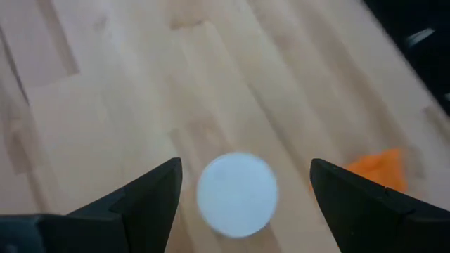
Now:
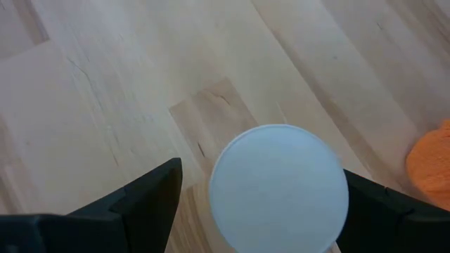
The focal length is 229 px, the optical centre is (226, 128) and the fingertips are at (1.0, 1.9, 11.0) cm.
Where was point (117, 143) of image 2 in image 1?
[128, 157]
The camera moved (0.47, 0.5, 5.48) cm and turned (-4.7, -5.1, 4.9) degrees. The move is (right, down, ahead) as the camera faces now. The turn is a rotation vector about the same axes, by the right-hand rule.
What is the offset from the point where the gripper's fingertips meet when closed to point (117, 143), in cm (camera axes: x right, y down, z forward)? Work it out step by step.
Same point in image 1: (128, 157)
Lens distortion: small
Without the rotation = (128, 157) rotated by (4.7, 5.1, -4.9) degrees = (154, 145)
Shift in x = 154 − 117 = 37 px
Pixels from centre = 154 − 226 = -72 px
Depth = (focal length × move right − pixels from centre × move ahead) ÷ shift = (229 × 0.47 − (-72) × 5.48) ÷ 37 = (107.63 − (-394.56)) ÷ 37 = 502.19 ÷ 37 = 13.6 cm
Right of the camera = (x − centre x) × depth ÷ focal length = (117 − 226) × 13.6 ÷ 229 = -6.5 cm
Down from the camera = (y − centre y) × depth ÷ focal length = (143 − 128) × 13.6 ÷ 229 = 0.9 cm
From the fingertips = (right, down, depth) − fingertips = (-6.5, 0.9, 13.6) − (1.0, 1.9, 11.0) = (-7.5, -1.0, 2.6) cm
Between the fingers? no
